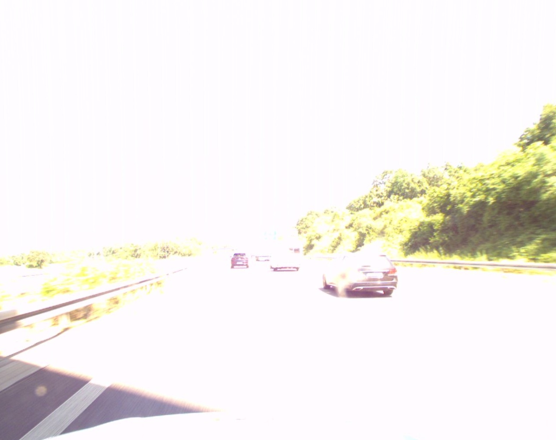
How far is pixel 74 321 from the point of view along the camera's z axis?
9131mm

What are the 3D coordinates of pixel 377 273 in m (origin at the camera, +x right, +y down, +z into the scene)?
(2.84, 1.61, 12.86)

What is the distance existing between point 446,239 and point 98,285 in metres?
33.6

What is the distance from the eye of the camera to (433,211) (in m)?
43.4

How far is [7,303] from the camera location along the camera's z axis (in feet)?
27.8

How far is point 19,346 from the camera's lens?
22.1ft

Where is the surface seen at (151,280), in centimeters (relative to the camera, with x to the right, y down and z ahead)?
(-491, 232, 1573)

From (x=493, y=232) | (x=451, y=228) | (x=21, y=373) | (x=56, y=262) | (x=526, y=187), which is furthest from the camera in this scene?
(x=451, y=228)

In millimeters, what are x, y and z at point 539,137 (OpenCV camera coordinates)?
(19705, -6005, 35352)

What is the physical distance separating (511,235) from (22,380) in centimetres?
3062

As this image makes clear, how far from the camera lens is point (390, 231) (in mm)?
55796

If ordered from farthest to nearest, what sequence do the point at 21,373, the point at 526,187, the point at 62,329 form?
1. the point at 526,187
2. the point at 62,329
3. the point at 21,373

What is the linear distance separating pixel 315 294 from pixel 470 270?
1566 centimetres

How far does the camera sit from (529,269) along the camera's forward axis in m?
21.2

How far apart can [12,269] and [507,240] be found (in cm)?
2952

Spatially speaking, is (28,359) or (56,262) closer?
(28,359)

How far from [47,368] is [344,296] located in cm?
1061

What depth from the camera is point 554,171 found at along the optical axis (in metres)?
27.9

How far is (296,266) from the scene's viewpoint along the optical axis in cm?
3352

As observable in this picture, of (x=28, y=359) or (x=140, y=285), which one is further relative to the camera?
(x=140, y=285)

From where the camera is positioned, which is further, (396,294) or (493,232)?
(493,232)

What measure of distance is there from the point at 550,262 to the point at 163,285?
19.8 m

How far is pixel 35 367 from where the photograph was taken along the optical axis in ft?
17.8
